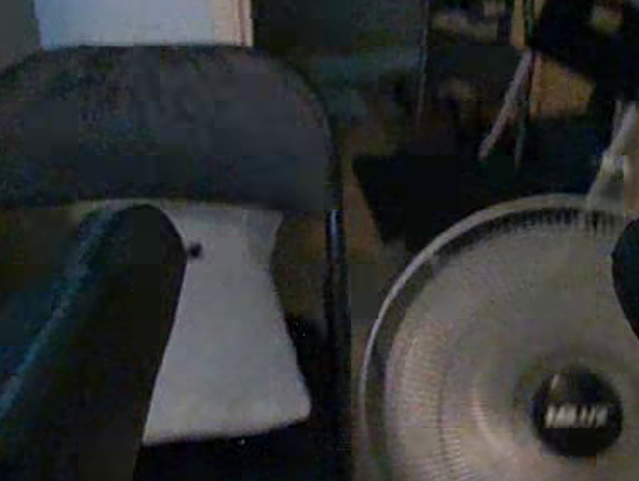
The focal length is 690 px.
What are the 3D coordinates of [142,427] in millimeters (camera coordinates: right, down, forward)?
(-23, 24, 94)

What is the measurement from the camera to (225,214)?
2.744ft

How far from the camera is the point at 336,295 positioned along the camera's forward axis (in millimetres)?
735

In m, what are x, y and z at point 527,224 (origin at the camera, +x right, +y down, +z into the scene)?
(0.230, -0.018, 0.753)

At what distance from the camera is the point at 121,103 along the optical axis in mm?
745

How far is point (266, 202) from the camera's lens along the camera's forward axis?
748 millimetres

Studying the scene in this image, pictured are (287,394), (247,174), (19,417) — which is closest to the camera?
(19,417)

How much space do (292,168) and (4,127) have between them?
1.009ft

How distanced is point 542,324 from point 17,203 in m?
0.57

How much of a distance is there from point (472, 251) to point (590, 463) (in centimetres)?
24.3

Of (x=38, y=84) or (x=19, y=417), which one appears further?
(x=38, y=84)

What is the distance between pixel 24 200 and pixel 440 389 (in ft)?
1.59

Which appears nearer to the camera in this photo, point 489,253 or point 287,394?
point 287,394

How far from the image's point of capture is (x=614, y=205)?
749 millimetres

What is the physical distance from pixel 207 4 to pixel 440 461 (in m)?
0.70

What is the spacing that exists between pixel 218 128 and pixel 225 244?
133 mm

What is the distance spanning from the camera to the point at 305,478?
2.138 ft

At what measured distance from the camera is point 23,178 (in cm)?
74.3

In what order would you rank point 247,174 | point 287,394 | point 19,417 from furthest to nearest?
1. point 247,174
2. point 287,394
3. point 19,417

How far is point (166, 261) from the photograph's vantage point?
97 mm

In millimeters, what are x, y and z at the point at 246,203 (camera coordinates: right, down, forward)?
(-78, -41, 751)

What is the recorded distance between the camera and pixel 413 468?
2.451 ft

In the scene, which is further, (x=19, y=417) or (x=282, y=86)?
(x=282, y=86)
